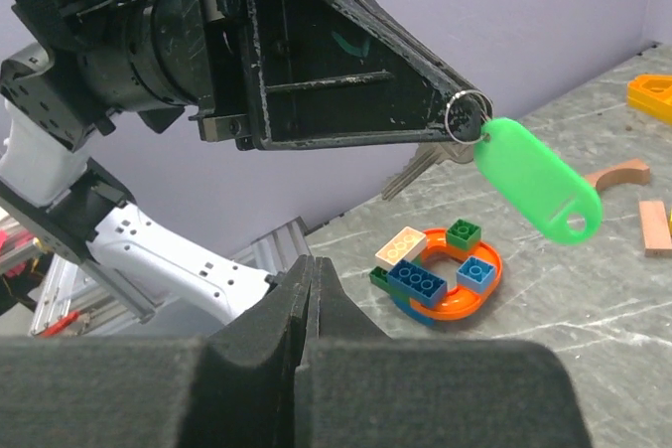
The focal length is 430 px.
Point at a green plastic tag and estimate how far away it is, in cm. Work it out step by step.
Position in the image: (537, 182)
Opposite edges: (514, 206), (558, 158)
Span in the image = sqrt((558 - 514)^2 + (206 - 158)^2) = 65 px
Real span: about 2.0 cm
Distance from the camera = focal length * real span / span in the image = 430 * 2.0 / 65 = 13.2 cm
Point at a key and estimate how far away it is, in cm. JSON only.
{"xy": [432, 154], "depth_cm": 16.5}
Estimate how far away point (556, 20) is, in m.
0.70
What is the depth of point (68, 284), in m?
0.91
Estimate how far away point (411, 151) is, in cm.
74.6
